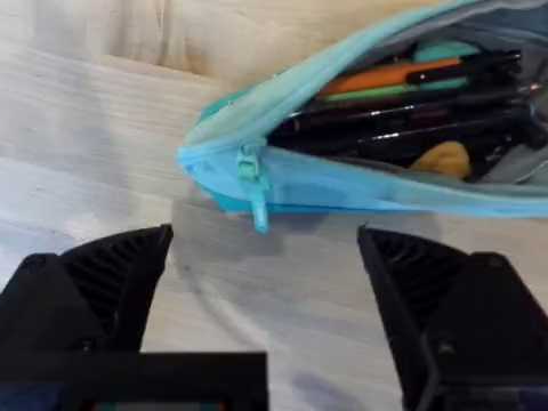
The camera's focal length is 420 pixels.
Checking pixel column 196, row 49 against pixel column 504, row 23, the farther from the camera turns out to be pixel column 196, row 49.
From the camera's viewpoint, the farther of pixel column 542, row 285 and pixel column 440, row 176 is pixel column 542, row 285.
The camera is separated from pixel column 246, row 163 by 20.4 centimeters.
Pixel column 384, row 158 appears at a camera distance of 26.3 centimeters.
